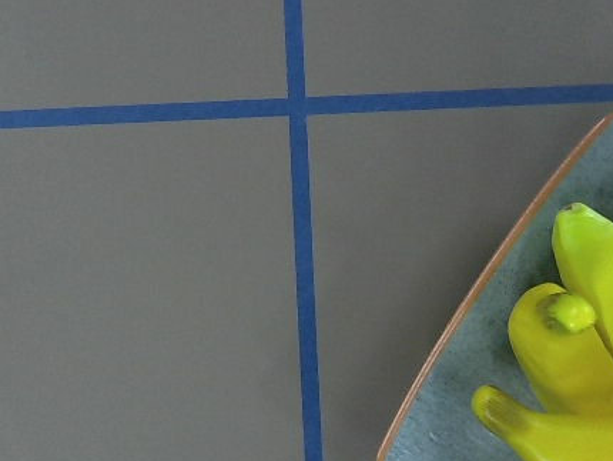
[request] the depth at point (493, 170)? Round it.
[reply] That's 38 cm.
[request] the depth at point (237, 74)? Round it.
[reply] That's 38 cm.
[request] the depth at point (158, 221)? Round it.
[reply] That's 37 cm.
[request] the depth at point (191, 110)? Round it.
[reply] That's 38 cm.
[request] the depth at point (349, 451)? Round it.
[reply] That's 37 cm.
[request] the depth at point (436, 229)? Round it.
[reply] That's 38 cm.
